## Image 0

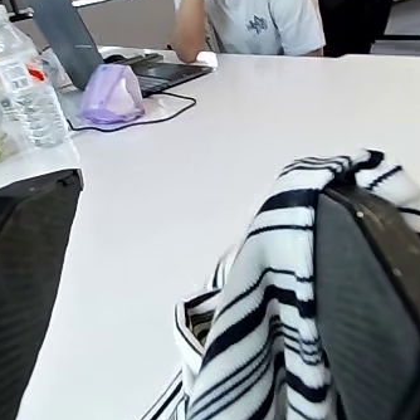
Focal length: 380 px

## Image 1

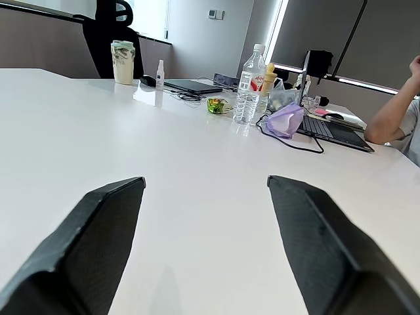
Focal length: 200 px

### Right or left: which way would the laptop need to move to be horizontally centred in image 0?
right

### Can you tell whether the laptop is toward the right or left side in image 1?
right

